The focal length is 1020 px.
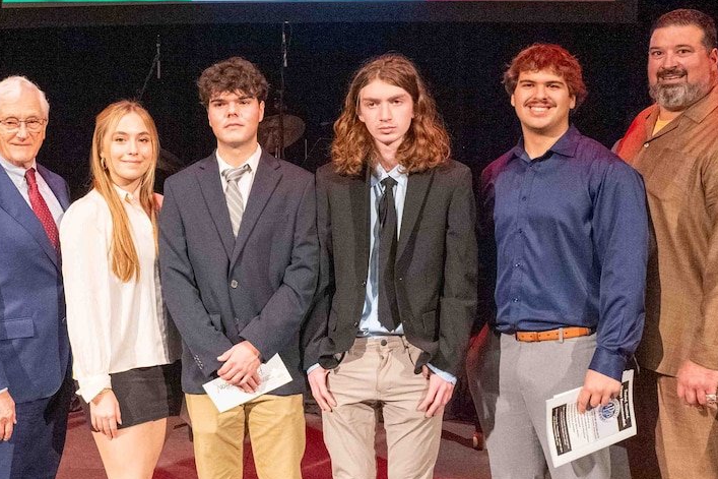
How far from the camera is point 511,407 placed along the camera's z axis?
2.69m

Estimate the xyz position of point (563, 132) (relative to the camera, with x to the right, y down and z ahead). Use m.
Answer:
(0.52, -0.27, 2.62)

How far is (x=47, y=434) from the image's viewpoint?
9.23 feet

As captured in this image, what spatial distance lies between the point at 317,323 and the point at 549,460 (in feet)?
2.23

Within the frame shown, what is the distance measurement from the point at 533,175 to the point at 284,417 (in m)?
0.90

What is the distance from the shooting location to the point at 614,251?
2.51 metres

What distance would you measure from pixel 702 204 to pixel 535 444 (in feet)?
2.49

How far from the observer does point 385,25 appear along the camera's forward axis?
563 centimetres

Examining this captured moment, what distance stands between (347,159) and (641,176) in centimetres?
76

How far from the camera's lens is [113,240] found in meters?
2.58

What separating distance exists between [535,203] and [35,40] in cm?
424

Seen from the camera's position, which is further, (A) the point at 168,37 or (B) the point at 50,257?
(A) the point at 168,37

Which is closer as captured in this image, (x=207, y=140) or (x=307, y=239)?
(x=307, y=239)

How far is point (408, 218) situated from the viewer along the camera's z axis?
2.59m

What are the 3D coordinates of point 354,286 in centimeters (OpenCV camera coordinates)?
(-1, 12, 261)

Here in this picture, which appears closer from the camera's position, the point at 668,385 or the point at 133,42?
the point at 668,385

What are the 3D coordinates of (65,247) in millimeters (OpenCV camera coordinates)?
(-750, 20, 2572)

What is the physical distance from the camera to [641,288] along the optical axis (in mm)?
2500

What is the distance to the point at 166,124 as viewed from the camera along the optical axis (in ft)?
19.2

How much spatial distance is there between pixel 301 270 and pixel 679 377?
1006 millimetres

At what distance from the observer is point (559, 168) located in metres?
2.58
